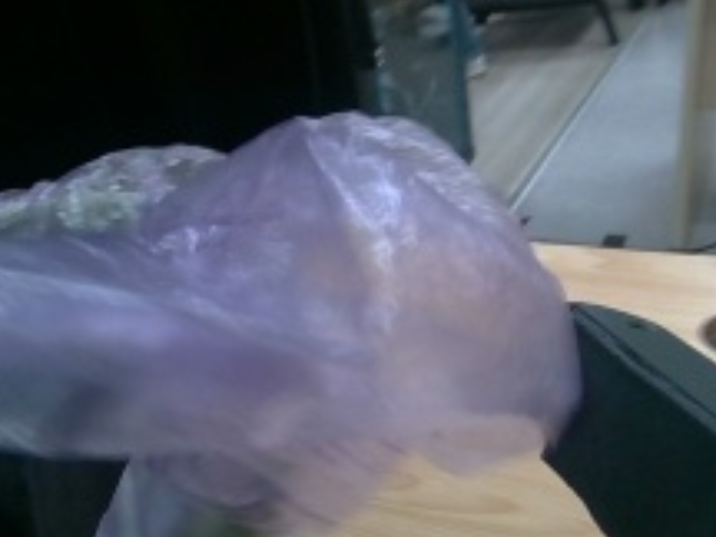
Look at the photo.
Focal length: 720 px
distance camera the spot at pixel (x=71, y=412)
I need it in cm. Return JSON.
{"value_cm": 7.4}
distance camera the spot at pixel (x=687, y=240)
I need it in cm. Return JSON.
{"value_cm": 169.9}
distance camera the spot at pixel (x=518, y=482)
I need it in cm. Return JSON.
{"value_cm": 35.5}
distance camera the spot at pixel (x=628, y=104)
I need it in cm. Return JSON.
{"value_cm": 247.8}
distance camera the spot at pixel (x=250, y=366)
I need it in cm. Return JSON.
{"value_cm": 8.0}
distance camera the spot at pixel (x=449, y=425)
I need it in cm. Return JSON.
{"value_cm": 8.8}
